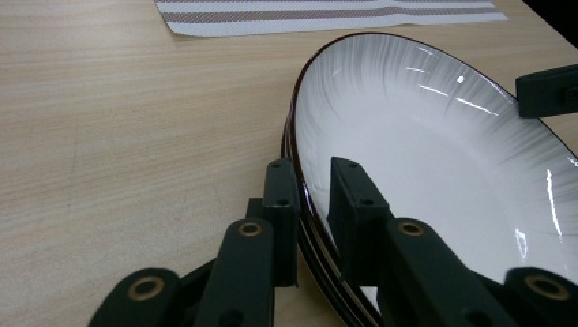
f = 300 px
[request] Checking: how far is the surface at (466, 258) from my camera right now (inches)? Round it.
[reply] 6 inches
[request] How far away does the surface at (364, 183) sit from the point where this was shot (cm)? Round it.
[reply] 8 centimetres
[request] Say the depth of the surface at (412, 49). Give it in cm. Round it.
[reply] 19 centimetres
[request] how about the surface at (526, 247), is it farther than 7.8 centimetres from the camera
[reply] yes
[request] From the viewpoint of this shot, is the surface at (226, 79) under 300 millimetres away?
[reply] yes
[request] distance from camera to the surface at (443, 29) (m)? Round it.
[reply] 0.32 metres
